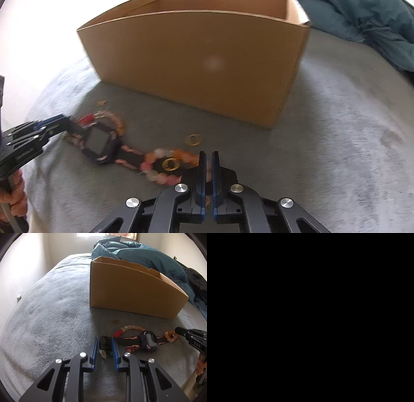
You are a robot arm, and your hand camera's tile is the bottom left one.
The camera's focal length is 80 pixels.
> Checking: how far is the small charm near (115,321) from the spot at (109,349)?
I'd say 7.0 cm.
> Checking: how far is the spot at (167,303) from the clip near (103,353)?
I'd say 20.5 cm.
> Checking: how far is the open cardboard box near (129,290) from the teal duvet near (142,257)?
I'd say 46.5 cm.
